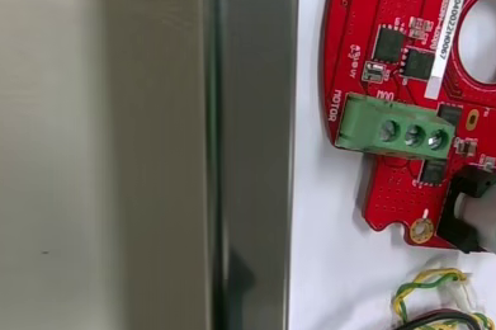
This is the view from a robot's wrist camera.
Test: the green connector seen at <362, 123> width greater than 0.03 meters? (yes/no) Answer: no
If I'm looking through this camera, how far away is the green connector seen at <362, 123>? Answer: Around 119 millimeters.
